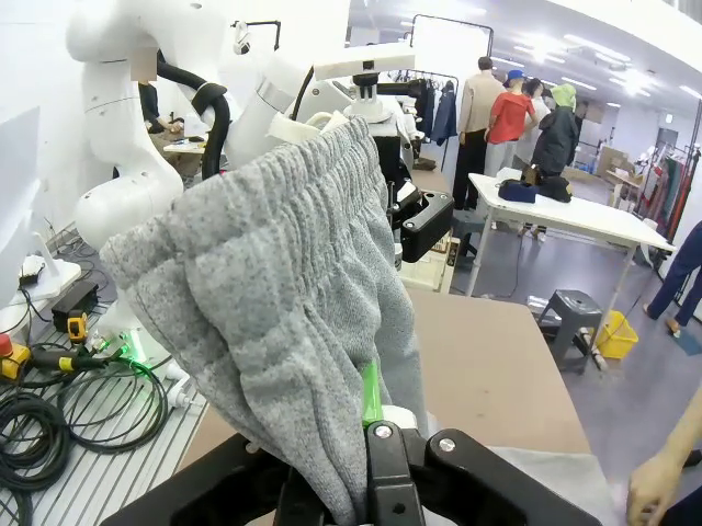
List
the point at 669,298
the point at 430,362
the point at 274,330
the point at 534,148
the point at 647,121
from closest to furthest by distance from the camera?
1. the point at 274,330
2. the point at 430,362
3. the point at 669,298
4. the point at 534,148
5. the point at 647,121

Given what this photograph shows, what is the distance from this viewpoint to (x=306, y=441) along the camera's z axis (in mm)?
80

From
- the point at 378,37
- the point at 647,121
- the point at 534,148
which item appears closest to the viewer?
the point at 534,148

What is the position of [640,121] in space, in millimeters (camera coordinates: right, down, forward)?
(4593, -2446, 4791)

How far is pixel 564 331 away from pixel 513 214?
0.720 meters

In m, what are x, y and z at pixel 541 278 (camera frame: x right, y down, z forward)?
(1.539, 0.038, 2.979)

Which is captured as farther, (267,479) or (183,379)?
(183,379)

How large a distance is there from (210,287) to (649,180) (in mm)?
5283

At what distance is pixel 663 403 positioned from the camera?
1710 millimetres

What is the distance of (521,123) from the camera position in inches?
132.40

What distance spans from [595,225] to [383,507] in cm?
196.2

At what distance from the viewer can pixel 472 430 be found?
53.1 centimetres

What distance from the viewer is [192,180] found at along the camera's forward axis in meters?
2.351

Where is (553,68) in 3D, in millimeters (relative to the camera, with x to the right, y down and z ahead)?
(3142, -3215, 5045)

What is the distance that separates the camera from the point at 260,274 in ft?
0.241

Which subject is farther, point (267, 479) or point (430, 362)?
point (430, 362)

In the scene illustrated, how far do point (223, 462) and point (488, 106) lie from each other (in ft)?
13.519

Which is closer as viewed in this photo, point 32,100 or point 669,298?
point 32,100

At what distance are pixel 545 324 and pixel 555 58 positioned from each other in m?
4.999

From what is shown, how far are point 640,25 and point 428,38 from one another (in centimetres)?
231.4

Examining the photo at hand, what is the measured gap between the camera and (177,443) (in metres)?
0.606

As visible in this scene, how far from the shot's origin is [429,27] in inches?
146.64

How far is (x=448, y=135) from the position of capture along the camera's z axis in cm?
391.7
